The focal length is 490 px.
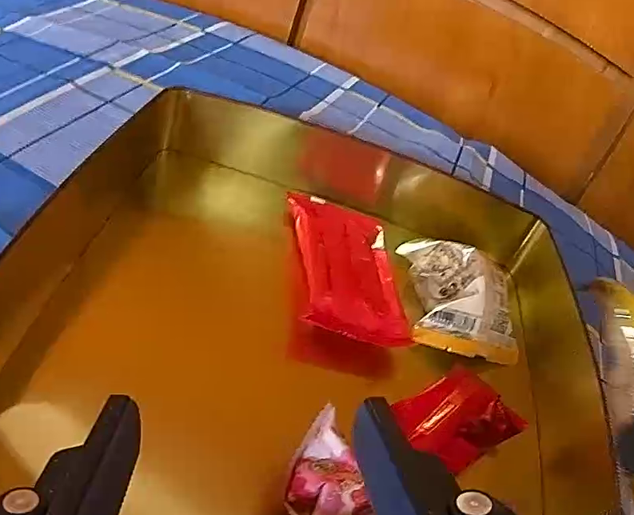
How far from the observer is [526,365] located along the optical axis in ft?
0.94

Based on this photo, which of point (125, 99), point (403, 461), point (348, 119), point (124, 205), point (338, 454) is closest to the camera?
point (403, 461)

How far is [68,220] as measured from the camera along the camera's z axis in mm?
211

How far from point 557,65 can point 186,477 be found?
526 millimetres

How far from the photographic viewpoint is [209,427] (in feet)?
0.65

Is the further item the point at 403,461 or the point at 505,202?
the point at 505,202

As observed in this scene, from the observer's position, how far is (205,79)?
1.378 feet

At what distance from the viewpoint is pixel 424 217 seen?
1.100 feet

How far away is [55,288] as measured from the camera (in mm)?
215

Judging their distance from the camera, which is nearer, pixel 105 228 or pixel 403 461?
pixel 403 461

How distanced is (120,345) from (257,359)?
65mm

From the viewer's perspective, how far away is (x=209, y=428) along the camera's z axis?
19.8 centimetres

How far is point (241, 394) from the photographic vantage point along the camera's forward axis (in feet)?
0.70

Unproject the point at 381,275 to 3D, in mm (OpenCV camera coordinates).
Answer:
(36, 10, 275)

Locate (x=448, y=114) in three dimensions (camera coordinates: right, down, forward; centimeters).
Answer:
(15.8, -16.6, 54.7)

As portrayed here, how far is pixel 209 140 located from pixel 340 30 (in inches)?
12.05

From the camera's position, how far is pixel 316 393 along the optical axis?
22.9 cm

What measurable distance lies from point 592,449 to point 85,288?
10.38 inches

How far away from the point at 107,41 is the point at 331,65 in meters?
0.25

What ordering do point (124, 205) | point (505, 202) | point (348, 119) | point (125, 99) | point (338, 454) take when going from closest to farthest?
point (338, 454)
point (124, 205)
point (505, 202)
point (125, 99)
point (348, 119)

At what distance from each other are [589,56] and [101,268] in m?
0.52

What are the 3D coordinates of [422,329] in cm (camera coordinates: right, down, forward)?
(5.7, 3.8, 26.0)

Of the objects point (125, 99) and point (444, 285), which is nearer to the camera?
point (444, 285)
